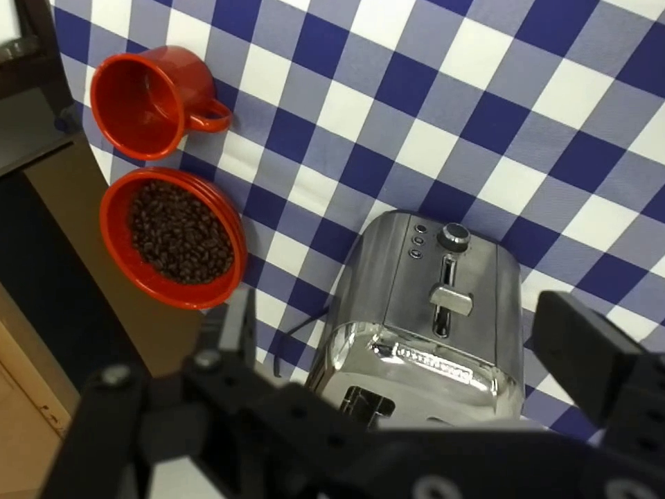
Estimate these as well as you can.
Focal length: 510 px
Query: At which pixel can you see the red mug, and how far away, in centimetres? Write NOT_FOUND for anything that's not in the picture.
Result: (151, 104), 49.1 cm
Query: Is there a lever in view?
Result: Yes.
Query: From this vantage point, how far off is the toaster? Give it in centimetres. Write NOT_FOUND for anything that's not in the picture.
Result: 37.2 cm.
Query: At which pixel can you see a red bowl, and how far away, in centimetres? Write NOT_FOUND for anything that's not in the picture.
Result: (168, 291), 55.1 cm
